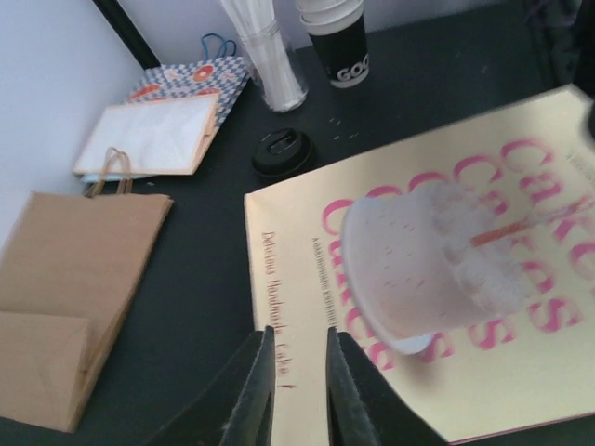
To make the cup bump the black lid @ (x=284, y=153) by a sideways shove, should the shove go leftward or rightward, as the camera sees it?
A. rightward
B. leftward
B.
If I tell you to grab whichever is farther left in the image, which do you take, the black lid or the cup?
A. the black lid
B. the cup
A.
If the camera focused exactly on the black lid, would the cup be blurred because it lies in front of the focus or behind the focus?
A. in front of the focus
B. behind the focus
A.
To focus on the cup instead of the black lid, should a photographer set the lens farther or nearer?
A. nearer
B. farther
A.
